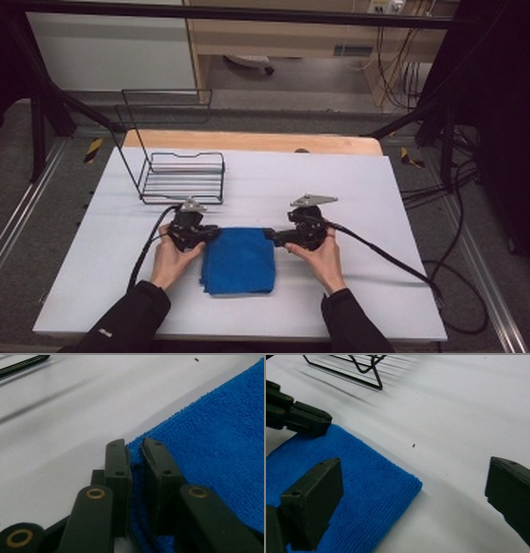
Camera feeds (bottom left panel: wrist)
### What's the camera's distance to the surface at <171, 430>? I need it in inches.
about 4.2in

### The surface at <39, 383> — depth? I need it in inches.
about 4.8in

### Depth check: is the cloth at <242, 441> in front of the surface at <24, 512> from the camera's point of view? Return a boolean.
false

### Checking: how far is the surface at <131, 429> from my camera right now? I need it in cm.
about 12.6cm

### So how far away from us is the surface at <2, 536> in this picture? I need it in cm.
about 5.3cm

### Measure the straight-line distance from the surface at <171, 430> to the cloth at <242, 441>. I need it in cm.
about 3.7cm

